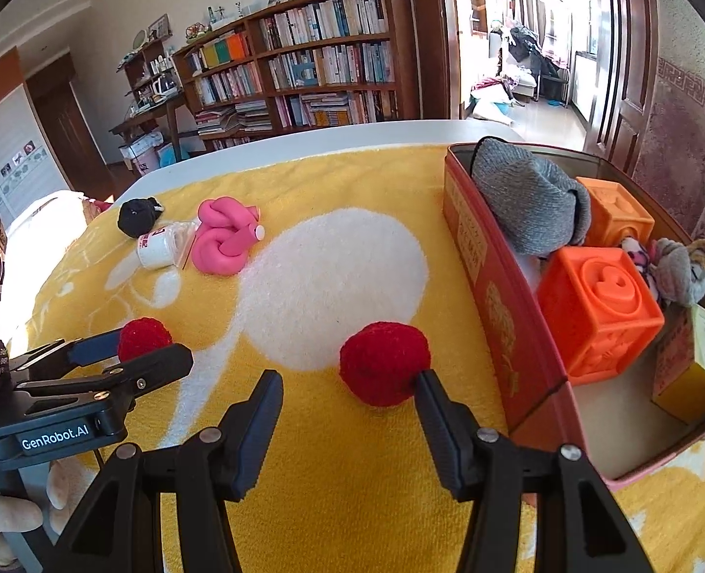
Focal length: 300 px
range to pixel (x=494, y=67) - 2.633 m.
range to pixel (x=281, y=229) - 0.263 m.
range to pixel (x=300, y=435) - 0.135 m.
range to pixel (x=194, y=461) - 0.060 m.
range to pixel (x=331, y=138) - 0.434 m.
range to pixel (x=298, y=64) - 1.255 m.
